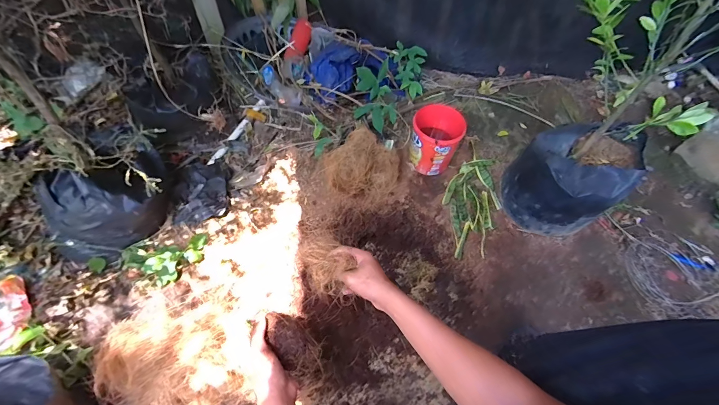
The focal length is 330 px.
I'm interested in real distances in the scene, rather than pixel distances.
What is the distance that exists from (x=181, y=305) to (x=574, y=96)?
1517mm

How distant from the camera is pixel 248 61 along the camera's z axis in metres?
1.081

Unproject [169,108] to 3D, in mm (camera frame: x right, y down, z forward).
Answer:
(-538, -267, 934)

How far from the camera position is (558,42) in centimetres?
119.6

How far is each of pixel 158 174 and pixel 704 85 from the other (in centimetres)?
204.6

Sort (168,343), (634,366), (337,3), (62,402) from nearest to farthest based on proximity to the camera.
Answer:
(634,366)
(62,402)
(168,343)
(337,3)

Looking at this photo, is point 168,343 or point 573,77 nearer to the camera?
point 168,343

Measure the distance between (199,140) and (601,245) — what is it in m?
1.196

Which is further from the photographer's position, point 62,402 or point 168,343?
point 168,343

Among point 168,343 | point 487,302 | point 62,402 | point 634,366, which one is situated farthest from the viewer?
point 487,302

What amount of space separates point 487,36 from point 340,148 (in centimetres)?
75.9

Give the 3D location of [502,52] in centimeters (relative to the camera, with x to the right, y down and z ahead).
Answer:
(53.6, -56.5, 123.9)

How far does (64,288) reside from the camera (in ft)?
2.515

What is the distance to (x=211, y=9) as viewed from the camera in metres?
1.067

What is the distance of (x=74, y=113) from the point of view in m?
1.055

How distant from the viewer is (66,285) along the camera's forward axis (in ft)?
2.532

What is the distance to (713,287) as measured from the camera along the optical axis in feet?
2.805

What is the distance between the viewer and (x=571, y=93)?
4.280ft

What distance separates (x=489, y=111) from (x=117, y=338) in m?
1.222

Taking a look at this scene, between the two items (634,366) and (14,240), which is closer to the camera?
(634,366)

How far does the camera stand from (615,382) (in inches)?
14.15

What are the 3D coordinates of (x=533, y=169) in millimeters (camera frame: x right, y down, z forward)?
(404, -76, 763)

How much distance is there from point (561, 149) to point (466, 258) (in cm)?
33.9
